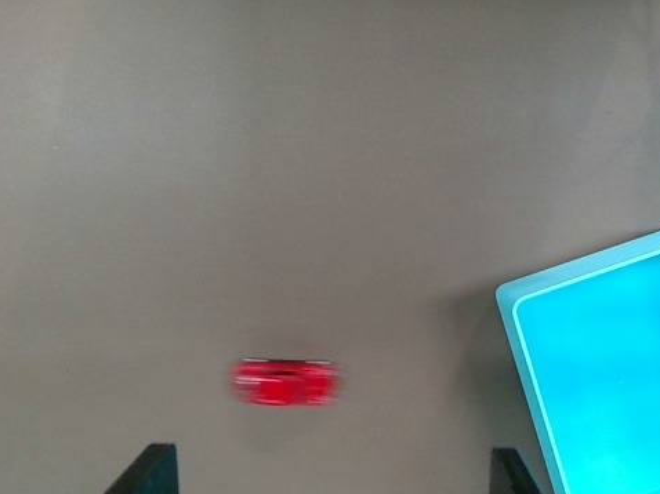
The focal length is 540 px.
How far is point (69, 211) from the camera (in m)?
0.553
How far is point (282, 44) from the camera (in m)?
0.536
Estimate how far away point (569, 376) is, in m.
0.603
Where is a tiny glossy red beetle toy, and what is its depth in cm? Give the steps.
Position in the image: (286, 381)
Endpoints: (231, 382), (337, 382)
Size in pixels = 337 - 231 = 106 px
True size ≈ 11.7 cm
Depth = focal length · true size / size in pixels = 540 · 11.7 / 106 = 59.6 cm
